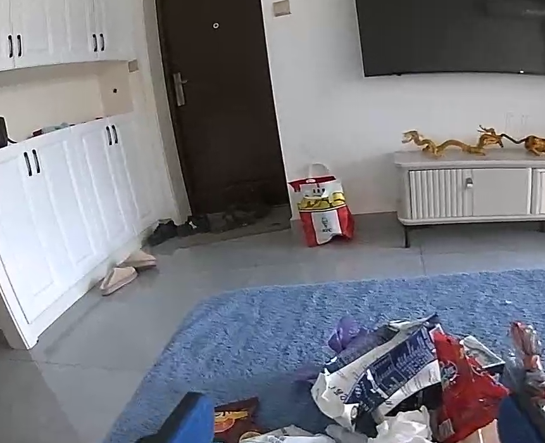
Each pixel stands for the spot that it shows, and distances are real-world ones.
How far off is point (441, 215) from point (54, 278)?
6.684 feet

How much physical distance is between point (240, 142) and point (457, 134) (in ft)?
5.111

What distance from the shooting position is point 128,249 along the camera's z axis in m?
2.562

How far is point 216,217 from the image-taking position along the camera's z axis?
8.901ft

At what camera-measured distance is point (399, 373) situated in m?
0.301

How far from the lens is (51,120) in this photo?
2205mm

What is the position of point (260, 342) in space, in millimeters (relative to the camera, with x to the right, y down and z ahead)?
(-18, 149, 471)

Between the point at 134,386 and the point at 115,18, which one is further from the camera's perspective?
the point at 115,18

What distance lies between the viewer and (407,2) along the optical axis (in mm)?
1602

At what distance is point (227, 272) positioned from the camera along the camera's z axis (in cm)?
195.2

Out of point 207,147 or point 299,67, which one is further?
point 207,147

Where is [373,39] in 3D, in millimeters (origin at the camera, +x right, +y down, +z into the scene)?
(437, -902, 1710)

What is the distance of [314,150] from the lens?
2.063 meters

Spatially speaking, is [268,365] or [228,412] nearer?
[228,412]

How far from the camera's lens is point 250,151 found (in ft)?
9.242

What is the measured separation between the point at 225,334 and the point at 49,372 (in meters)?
1.411

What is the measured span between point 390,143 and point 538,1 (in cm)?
112.9

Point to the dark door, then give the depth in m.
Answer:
(219, 82), 2.738 m

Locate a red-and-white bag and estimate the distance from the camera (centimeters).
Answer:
(322, 206), 189.4 centimeters
